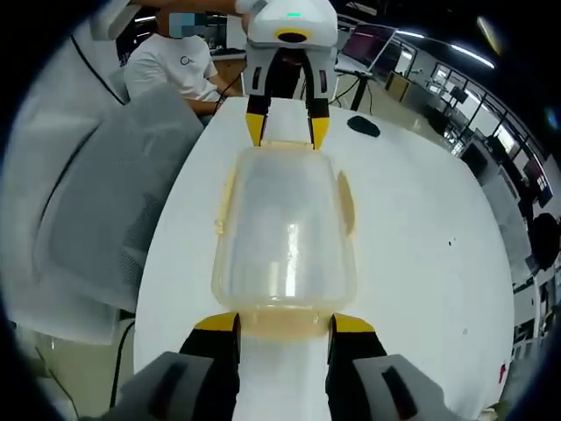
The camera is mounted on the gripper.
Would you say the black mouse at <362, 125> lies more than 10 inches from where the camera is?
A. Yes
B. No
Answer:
A.
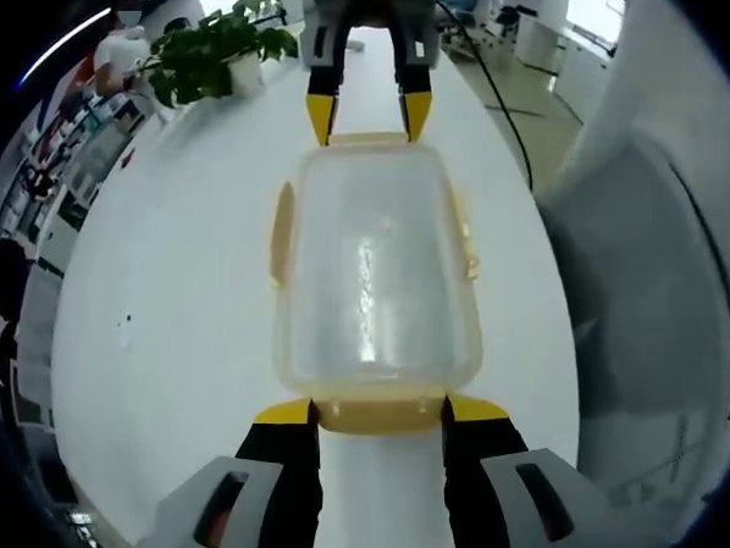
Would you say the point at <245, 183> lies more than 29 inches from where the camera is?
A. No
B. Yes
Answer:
A.
